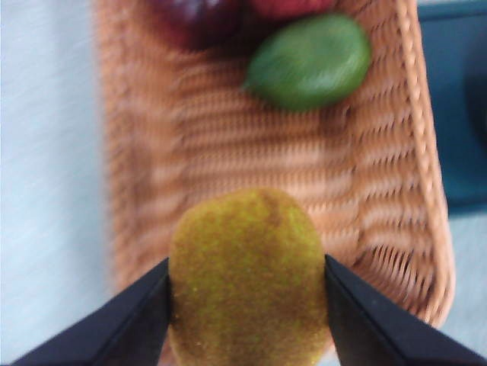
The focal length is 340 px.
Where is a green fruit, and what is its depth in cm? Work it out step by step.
Location: (310, 62)
Opposite edges: (252, 93), (367, 36)
Apparent span = sqrt((367 - 252)^2 + (93 - 36)^2) = 128 px
Actual span: about 8.3 cm
Depth = focal length * actual span / apparent span = 340 * 8.3 / 128 = 22.0 cm
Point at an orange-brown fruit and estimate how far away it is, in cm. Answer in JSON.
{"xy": [249, 277], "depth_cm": 10.2}
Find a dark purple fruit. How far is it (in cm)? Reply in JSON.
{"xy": [196, 17], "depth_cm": 22.5}
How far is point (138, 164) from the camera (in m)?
0.217
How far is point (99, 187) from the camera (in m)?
0.275
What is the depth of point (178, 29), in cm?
23.5
